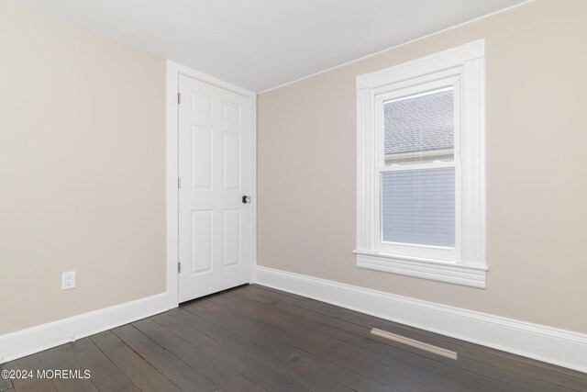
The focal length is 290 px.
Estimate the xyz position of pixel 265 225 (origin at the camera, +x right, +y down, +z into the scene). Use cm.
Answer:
(-34, 36, 352)

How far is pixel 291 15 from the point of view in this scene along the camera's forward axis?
2070mm

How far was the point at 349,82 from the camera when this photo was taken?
2797 millimetres

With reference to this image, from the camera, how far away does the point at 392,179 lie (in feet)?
8.55

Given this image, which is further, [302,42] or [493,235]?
[302,42]

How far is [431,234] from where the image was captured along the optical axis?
240cm

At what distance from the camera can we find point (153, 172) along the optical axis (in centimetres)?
263

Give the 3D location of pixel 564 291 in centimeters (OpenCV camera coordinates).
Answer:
(172, 60, 182)

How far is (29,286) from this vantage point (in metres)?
1.96

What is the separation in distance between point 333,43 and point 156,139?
180cm

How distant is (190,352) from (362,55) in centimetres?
282

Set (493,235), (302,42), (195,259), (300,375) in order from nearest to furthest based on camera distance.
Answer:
(300,375) → (493,235) → (302,42) → (195,259)

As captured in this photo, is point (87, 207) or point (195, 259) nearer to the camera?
point (87, 207)

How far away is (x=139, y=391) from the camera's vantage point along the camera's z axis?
1557mm

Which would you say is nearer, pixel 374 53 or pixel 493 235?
pixel 493 235

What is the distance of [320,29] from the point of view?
2252 millimetres

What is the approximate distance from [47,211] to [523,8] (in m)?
3.58

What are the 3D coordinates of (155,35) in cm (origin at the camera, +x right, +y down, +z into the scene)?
(-111, -129, 231)

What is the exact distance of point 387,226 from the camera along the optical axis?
8.64 feet

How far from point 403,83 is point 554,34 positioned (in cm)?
97

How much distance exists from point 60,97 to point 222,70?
55.7 inches

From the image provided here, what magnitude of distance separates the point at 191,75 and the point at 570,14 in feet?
9.79

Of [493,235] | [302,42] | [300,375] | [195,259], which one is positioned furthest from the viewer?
[195,259]
